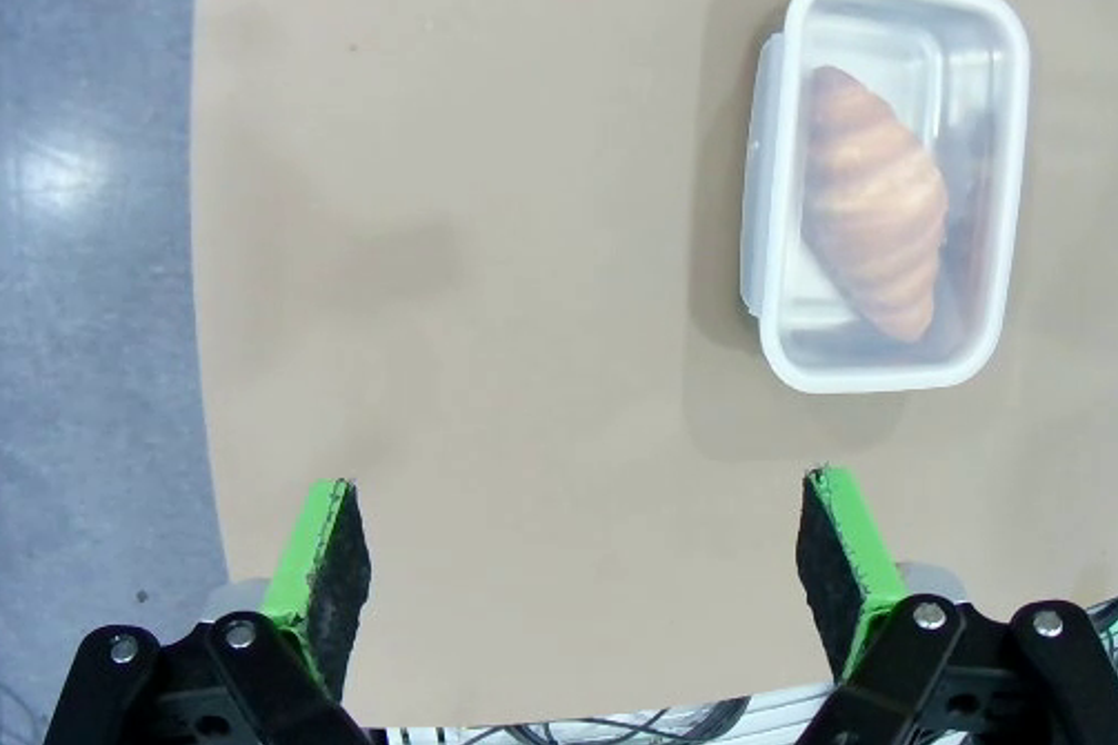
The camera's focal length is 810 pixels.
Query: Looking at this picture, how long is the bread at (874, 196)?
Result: Approx. 12.2 cm
